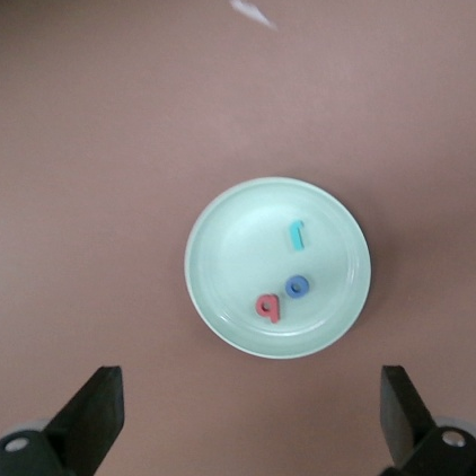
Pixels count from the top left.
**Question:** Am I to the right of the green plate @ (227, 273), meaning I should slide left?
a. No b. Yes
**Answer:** b

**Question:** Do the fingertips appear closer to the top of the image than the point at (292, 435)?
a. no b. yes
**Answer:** b

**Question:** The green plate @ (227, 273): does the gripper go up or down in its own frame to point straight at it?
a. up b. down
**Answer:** b

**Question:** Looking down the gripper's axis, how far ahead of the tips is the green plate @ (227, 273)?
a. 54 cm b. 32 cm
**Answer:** b

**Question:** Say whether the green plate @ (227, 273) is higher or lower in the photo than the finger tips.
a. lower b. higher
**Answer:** b

